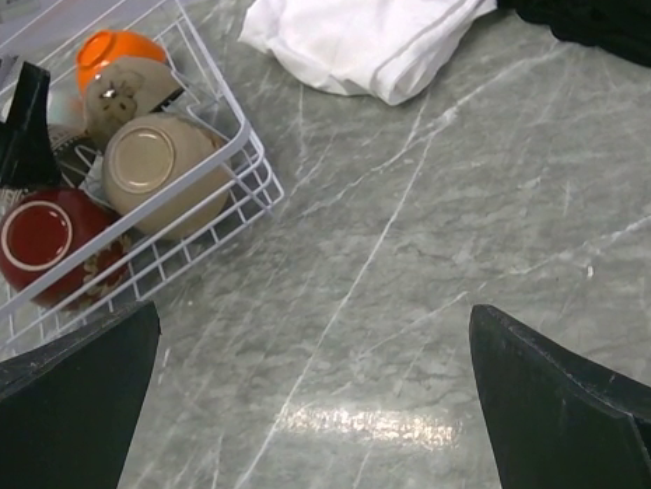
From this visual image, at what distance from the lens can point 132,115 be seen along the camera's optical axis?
1.661ft

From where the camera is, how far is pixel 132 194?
1.472 ft

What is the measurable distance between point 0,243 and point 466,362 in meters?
0.387

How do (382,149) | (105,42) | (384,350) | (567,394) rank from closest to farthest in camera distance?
(567,394)
(384,350)
(382,149)
(105,42)

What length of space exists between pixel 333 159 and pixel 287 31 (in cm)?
16.4

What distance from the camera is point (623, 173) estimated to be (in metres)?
0.390

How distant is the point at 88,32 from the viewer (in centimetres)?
84.0

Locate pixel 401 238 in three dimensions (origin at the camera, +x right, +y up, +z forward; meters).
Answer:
(0.060, 0.004, 0.440)

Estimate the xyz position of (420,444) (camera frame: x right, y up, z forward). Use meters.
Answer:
(0.063, -0.132, 0.359)

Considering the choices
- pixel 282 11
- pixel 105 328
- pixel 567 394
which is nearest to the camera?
pixel 567 394

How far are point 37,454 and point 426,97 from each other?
0.463 meters

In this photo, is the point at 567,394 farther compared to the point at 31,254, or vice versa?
the point at 31,254

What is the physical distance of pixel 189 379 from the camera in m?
0.460

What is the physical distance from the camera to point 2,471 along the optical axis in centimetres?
8.2

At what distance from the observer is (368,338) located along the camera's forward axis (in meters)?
0.410

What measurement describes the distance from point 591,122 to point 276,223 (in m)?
0.273

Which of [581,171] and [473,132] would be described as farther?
[473,132]

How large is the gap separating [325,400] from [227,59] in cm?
43.4

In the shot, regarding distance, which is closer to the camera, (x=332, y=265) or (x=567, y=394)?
(x=567, y=394)

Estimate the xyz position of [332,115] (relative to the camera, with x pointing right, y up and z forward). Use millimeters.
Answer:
(7, 125, 538)

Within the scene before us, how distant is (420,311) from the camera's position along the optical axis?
0.404m

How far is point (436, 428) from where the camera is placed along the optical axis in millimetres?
360

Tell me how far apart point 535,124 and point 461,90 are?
0.258 ft
